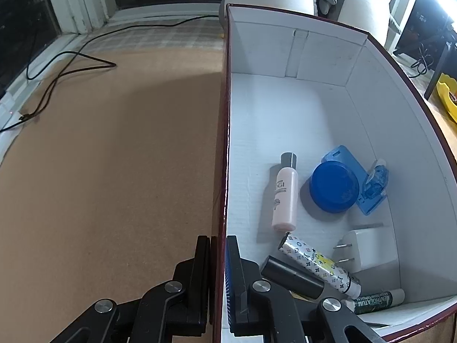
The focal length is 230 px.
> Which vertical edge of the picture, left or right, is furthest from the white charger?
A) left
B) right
A
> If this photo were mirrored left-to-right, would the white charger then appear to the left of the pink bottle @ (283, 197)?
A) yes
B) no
A
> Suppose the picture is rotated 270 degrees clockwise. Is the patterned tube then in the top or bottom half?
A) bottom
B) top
B
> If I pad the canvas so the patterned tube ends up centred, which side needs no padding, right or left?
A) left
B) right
A
